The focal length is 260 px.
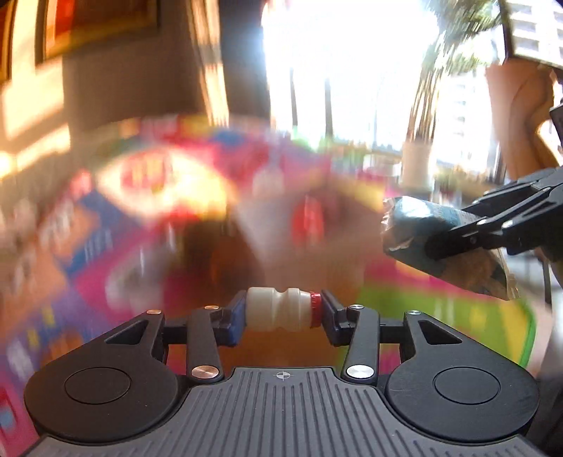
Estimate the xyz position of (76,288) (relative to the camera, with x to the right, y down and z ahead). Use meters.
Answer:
(-0.314, 0.085, 0.305)

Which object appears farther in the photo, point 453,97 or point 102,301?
point 453,97

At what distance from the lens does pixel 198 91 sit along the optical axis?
977 mm

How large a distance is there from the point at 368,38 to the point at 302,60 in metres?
0.985

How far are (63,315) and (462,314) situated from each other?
52.1 cm

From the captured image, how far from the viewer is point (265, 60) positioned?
3.769 ft

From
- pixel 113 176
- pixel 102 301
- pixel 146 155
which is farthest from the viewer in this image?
pixel 146 155

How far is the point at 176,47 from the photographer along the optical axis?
3.254 ft

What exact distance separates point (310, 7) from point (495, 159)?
92.19 inches

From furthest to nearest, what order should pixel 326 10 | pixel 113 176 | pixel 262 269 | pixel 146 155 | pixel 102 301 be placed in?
pixel 326 10
pixel 146 155
pixel 113 176
pixel 102 301
pixel 262 269

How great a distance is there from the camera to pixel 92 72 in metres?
0.909

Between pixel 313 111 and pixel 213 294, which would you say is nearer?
pixel 213 294

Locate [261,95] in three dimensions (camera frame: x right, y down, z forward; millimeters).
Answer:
(-103, -710, 1227)

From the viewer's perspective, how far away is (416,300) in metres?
0.276

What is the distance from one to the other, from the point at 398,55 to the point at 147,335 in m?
2.737

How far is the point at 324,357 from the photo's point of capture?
9.05 inches

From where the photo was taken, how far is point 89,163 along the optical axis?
0.505 metres

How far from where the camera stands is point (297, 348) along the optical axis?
243mm

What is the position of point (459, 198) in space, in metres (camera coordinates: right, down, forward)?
(1.337, -0.258, 1.646)

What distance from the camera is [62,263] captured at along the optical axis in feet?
1.051

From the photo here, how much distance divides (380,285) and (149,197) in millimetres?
457

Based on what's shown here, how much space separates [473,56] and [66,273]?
2268 mm

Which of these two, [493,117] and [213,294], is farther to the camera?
[493,117]
